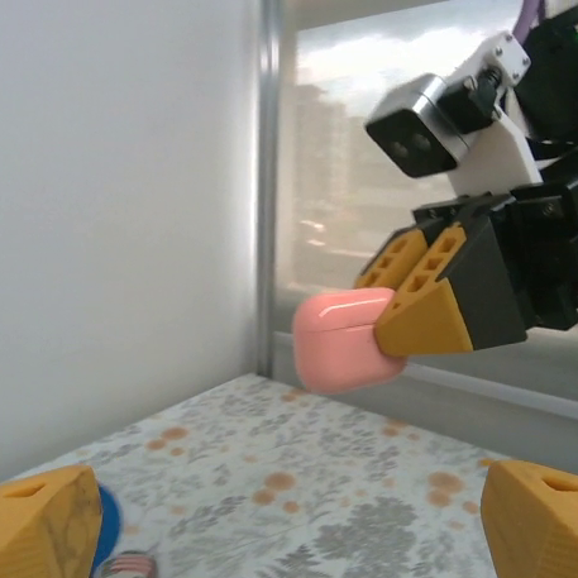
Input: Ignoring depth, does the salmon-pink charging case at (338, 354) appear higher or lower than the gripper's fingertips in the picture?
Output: Higher.
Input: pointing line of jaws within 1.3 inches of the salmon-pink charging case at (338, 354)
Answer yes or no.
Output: No.
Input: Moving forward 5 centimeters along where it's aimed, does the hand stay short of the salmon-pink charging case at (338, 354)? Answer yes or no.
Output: Yes.
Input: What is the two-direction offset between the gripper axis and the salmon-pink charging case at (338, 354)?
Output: 0.9 inches right and 1.6 inches down.
